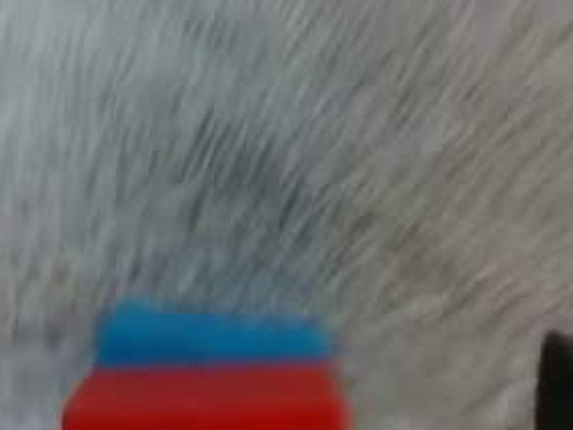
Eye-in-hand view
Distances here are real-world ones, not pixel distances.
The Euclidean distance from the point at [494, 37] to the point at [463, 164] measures 1 inch.
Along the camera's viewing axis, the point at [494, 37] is 10 inches out.
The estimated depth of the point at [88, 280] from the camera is 10 inches.
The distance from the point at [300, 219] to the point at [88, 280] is 2 inches.
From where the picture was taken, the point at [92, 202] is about 10 inches away.
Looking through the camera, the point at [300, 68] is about 10 inches away.
